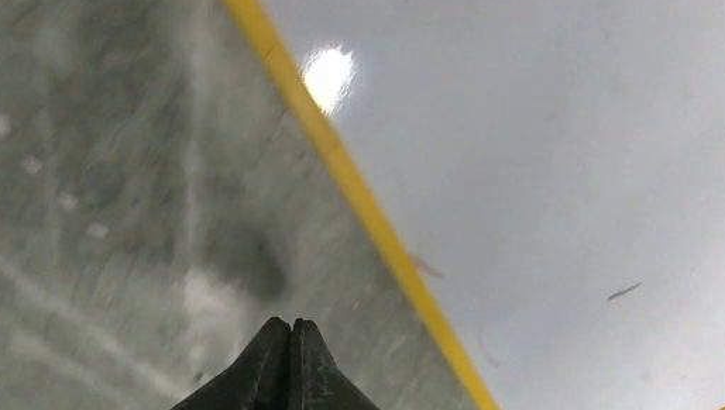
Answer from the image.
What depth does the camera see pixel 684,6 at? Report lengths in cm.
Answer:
14.8
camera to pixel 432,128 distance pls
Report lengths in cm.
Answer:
14.3
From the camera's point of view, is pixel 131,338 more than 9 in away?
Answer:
No
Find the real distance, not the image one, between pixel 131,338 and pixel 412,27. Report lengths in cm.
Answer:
9.9
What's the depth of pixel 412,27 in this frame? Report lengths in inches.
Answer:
5.1
